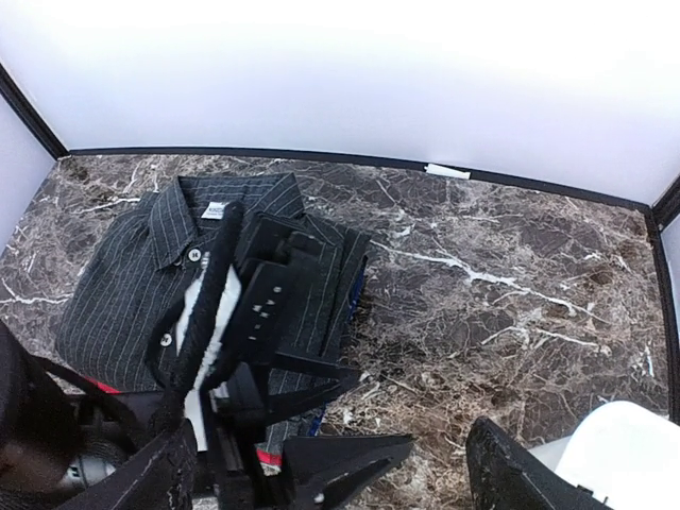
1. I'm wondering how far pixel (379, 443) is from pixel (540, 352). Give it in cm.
27.6
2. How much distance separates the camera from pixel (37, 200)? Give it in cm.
57.3
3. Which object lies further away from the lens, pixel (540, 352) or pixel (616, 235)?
pixel (616, 235)
